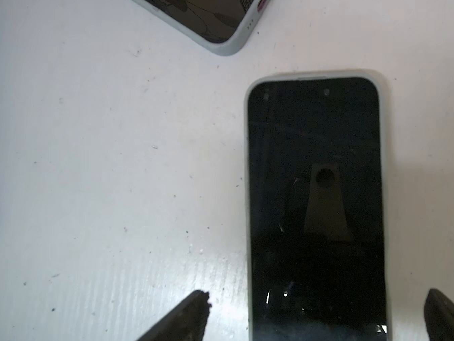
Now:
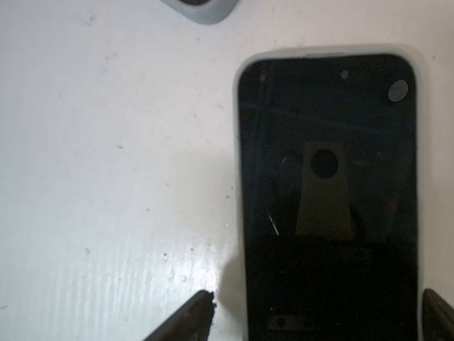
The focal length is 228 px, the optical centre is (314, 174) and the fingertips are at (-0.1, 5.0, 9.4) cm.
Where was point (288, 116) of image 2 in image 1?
[285, 126]
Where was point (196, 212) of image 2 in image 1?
[212, 198]
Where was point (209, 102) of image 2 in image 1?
[225, 113]
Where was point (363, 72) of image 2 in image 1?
[340, 90]
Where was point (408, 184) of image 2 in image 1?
[375, 186]
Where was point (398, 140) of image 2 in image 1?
[367, 145]
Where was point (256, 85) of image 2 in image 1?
[261, 101]
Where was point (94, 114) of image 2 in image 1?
[136, 122]
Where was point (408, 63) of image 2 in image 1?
[373, 84]
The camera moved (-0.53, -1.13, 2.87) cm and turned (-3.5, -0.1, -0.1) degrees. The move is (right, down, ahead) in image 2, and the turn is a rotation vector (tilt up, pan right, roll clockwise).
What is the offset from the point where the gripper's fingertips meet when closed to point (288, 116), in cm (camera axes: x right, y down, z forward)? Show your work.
Match in image 1: (285, 126)
Lens distortion: small
Corrected for the turn = (285, 126) rotated by (3.5, 0.1, 0.1) degrees = (285, 111)
Parallax in y = 111 - 116 = -5 px, too small to triangulate
Estimated depth ≈ 9.3 cm
Right of the camera ≈ -1.1 cm
Down from the camera ≈ -2.2 cm
From the fingertips = (right, down, depth) - fingertips = (-1.1, -2.2, 9.3) - (-0.1, 5.0, 9.4) = (-1.0, -7.2, -0.1) cm
Between the fingers? no
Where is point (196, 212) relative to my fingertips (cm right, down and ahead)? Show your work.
Match in image 1: (212, 198)
Lens distortion: small
Corrected for the turn = (212, 198) rotated by (3.5, 0.1, 0.1) degrees = (213, 184)
Parallax in y = 184 - 212 = -28 px
Pixels from centre = 184 - 174 = 10 px
Depth = (focal length × move down - pixels from centre × move ahead) / parallax = (228 × (-1.13) - 10 × 2.87) / (-28) = (-257.64 - 28.7) / (-28) = -286.34 / (-28) = 10.2 cm
Right of the camera ≈ -5.4 cm
Down from the camera ≈ 1.6 cm
From the fingertips = (right, down, depth) - fingertips = (-5.4, 1.6, 10.2) - (-0.1, 5.0, 9.4) = (-5.3, -3.4, 0.8) cm
Between the fingers? no
